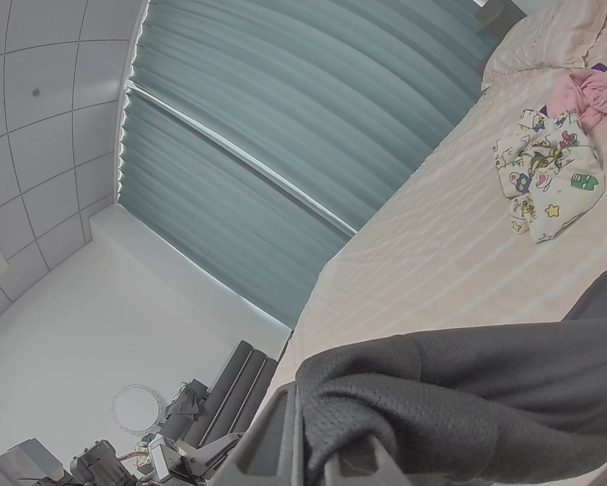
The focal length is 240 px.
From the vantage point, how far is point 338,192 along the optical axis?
5.935 feet

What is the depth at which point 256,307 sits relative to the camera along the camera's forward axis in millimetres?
2844

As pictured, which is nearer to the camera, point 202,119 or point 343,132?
point 343,132

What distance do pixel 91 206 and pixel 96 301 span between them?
1133mm

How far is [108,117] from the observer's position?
1.847 meters

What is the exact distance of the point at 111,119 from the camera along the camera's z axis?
190.3 centimetres

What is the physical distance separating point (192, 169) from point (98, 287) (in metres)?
1.800

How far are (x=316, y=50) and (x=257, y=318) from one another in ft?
8.742

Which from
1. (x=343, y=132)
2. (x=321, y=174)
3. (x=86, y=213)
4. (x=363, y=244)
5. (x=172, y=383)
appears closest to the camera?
(x=363, y=244)

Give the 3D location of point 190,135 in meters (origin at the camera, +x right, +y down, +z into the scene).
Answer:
(-0.990, -0.961, 1.911)

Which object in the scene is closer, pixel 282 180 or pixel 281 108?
pixel 281 108

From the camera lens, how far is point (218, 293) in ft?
8.875

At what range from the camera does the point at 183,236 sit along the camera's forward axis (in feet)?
8.561

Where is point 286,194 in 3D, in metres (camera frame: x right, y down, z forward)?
(-0.140, -0.392, 1.944)

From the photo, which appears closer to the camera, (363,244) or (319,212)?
(363,244)

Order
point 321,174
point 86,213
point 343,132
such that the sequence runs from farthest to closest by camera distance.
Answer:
1. point 86,213
2. point 321,174
3. point 343,132

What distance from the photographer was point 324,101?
4.895ft

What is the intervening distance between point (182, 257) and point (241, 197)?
4.193 ft

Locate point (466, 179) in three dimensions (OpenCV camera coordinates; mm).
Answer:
(520, -208, 669)

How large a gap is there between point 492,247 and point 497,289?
11.0 cm

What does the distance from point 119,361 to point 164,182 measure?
1.935 meters

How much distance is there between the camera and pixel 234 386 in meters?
2.110

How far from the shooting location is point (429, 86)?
4.089 ft
